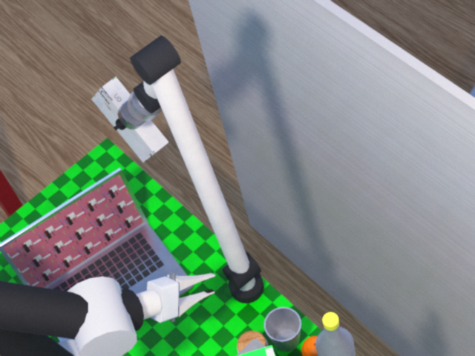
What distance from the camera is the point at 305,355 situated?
2.146 meters

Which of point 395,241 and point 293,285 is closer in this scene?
point 395,241

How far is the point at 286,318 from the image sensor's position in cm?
219.4

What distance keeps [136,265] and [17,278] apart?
0.966ft

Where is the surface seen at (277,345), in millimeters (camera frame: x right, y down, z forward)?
(86, 363, 2176)

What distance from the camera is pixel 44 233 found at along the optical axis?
89.09 inches

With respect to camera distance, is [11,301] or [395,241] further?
[395,241]

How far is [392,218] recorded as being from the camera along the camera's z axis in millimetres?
2428

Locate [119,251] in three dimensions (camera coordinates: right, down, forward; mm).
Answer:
(-280, 173, 2386)

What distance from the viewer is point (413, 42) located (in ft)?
12.379

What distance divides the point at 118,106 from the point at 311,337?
2.105 ft

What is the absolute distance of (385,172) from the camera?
2.281 metres

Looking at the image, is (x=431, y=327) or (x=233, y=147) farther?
(x=233, y=147)

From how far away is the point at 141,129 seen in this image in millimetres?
2138

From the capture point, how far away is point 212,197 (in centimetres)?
197.8

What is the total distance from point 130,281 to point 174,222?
0.184m

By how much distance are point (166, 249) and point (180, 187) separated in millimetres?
1216
